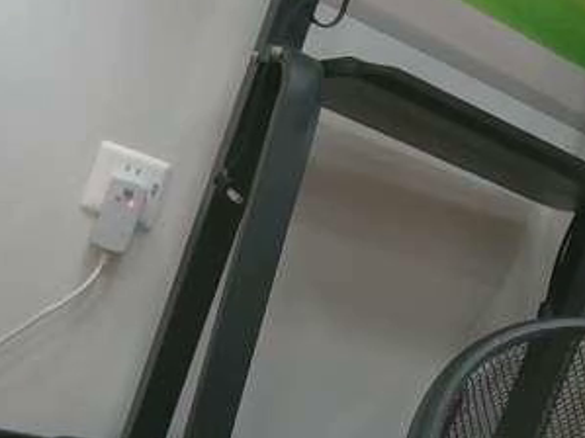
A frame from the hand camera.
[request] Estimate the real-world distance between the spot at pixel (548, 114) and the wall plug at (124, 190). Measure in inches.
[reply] About 25 inches, straight-line.
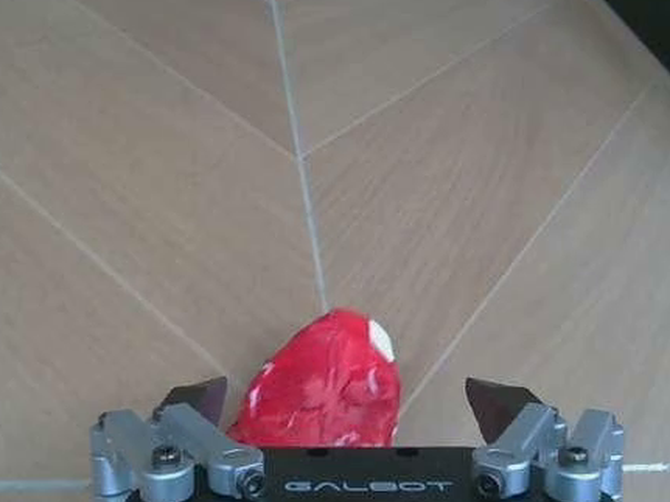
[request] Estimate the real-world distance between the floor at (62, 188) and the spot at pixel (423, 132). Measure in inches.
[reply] About 10 inches, straight-line.
